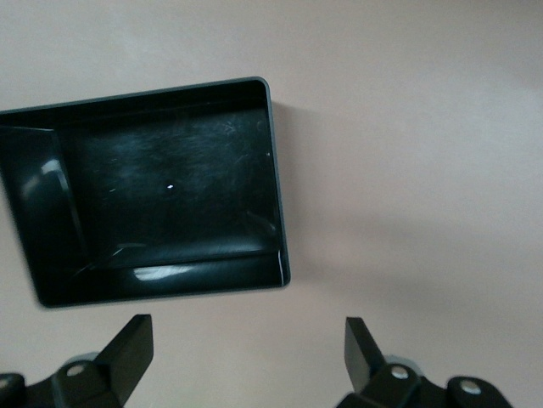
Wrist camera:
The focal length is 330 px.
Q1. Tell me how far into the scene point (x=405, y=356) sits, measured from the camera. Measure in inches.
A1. Approximately 20.7 in.

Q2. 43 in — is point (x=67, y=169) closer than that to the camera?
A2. Yes.

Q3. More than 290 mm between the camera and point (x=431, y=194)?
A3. Yes.

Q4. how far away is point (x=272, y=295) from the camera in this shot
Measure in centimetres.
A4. 50.8 cm, roughly.

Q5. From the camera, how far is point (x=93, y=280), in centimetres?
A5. Looks like 47.5 cm.

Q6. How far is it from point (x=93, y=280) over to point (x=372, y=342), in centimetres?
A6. About 46.5 cm, straight-line.

